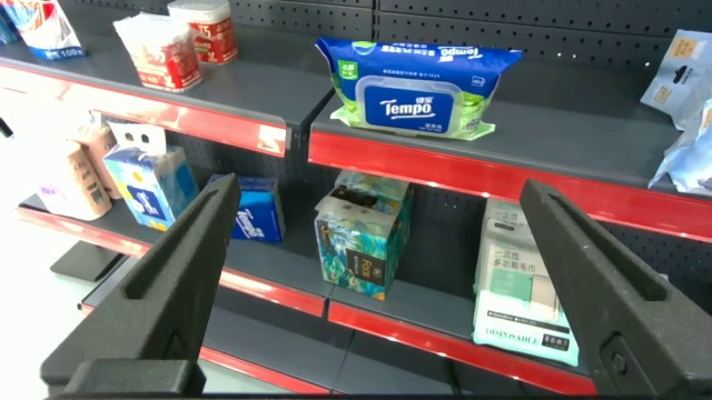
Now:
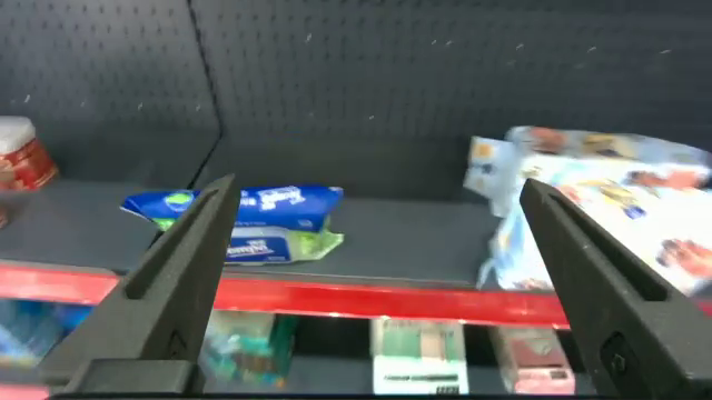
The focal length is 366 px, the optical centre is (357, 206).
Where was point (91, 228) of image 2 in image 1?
[265, 92]
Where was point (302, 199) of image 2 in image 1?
[479, 55]
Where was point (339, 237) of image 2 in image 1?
[492, 127]
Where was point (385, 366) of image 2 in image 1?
[491, 301]
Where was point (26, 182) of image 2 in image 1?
[216, 55]
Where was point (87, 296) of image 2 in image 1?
[261, 141]
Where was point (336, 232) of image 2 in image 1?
[489, 123]
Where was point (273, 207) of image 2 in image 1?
[450, 60]
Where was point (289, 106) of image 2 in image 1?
[445, 19]
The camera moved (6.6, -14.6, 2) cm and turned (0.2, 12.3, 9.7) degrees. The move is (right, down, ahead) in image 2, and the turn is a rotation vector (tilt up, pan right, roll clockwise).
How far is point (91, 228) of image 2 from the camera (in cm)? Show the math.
Match in image 1: (265, 92)
Lens distortion: small
Corrected for the turn = (265, 92) rotated by (-0.2, -12.3, -9.7) degrees = (156, 109)
Parallax in y = 109 - 228 = -119 px
Pixels from centre = 109 - 206 = -97 px
Depth = (focal length × move down - pixels from centre × move ahead) / parallax = (366 × (-14.6) - (-97) × 2) / (-119) = (-5343.6 - (-194)) / (-119) = -5149.6 / (-119) = 43.3 cm
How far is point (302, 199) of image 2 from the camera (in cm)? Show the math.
Match in image 1: (479, 55)
Lens distortion: small
Corrected for the turn = (479, 55) rotated by (-0.2, -12.3, -9.7) degrees = (371, 51)
Parallax in y = 51 - 199 = -148 px
Pixels from centre = 51 - 206 = -155 px
Depth = (focal length × move down - pixels from centre × move ahead) / parallax = (366 × (-14.6) - (-155) × 2) / (-148) = (-5343.6 - (-310)) / (-148) = -5033.6 / (-148) = 34.0 cm
